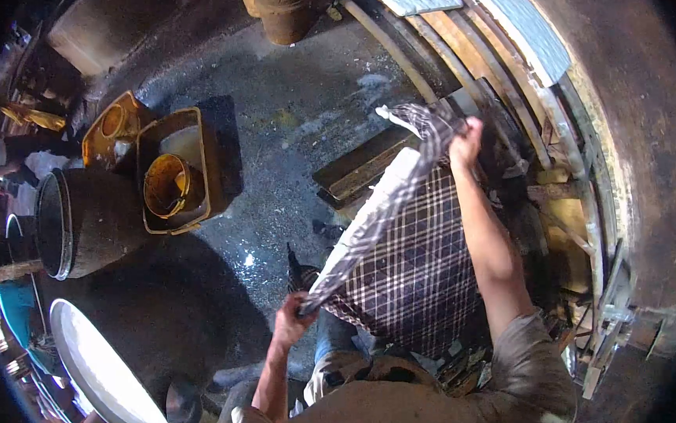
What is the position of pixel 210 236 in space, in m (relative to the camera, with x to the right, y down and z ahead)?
(-0.701, 0.138, 1.199)

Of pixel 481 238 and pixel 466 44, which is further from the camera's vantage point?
pixel 466 44

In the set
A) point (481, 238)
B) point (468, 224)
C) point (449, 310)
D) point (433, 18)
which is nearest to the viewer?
point (481, 238)

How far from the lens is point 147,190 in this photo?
32.79 inches

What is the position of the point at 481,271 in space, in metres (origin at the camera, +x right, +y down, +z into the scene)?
(0.236, 0.100, 0.342)

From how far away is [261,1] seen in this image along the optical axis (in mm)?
826

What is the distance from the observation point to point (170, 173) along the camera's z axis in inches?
36.99

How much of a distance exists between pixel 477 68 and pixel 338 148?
102.3cm

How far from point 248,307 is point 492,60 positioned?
6.134ft

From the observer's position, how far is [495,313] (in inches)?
10.32

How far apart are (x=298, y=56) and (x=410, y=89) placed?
0.709 metres

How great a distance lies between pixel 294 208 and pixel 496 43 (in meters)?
1.510

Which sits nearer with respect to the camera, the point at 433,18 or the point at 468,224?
the point at 468,224

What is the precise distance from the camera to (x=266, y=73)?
121.6cm

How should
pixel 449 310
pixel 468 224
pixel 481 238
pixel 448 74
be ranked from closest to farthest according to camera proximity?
1. pixel 481 238
2. pixel 468 224
3. pixel 449 310
4. pixel 448 74

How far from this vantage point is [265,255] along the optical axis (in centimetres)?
124.1

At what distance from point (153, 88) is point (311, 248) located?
1488 mm

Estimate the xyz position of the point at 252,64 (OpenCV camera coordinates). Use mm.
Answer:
(-519, -878, 1195)

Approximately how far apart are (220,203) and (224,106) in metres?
0.552

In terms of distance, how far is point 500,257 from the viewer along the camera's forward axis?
0.314m

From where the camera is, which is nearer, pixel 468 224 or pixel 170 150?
pixel 468 224

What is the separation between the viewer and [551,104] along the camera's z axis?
0.508m

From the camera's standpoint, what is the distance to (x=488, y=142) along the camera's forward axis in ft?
3.408
